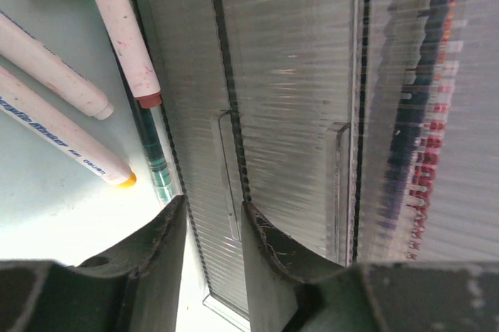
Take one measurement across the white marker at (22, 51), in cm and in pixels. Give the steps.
Actual size ≈ 1.2 cm
Edges: (14, 63), (33, 37)
Size in pixels = √((33 - 14)² + (63 - 37)²) = 32 px
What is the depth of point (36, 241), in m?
0.13
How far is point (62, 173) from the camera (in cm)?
13.6
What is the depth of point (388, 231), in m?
0.11
